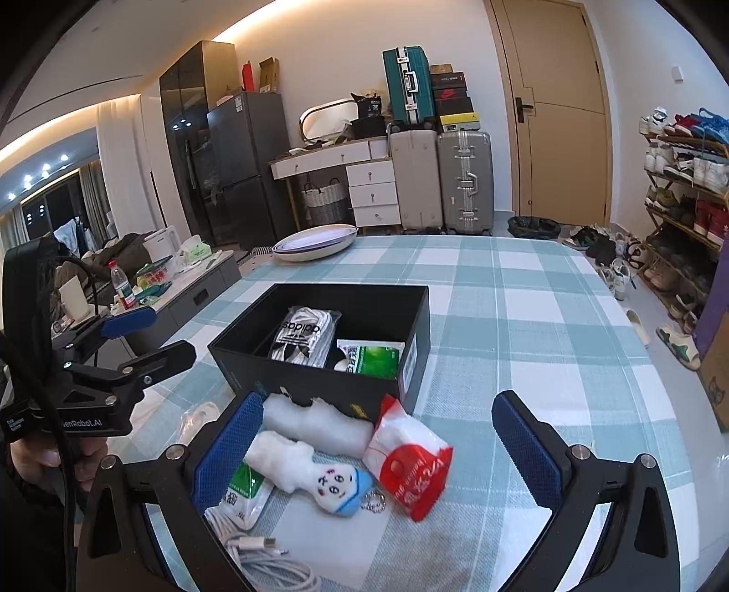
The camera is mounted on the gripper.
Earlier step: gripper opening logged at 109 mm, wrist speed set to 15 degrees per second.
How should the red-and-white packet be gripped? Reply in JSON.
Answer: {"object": "red-and-white packet", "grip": "gentle pinch across its sides", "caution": "avoid crushing or tearing the wrapper"}
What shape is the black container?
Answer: It is a rectangular box with an open top.
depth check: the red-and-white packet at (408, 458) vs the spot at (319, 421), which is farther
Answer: The spot at (319, 421).
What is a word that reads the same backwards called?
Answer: It is called a palindrome.
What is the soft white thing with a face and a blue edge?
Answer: A small plush doll
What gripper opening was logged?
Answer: The logged gripper opening was 109 mm.
